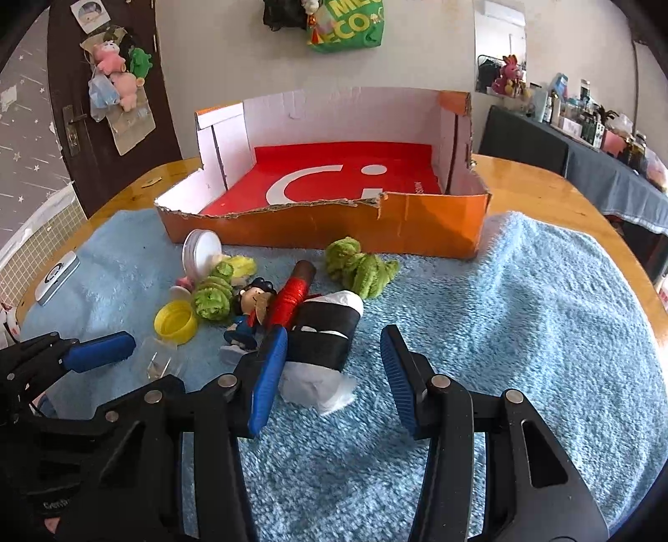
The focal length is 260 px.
Taking depth into account, the point at (276, 420) and the point at (238, 417) are five centimetres apart.
The depth of the point at (238, 417) is six centimetres.
The segment joining the point at (295, 111) and the point at (330, 357) has a length of thirty-three centimetres.
The camera is separated from the point at (295, 111) by thirty-one centimetres.
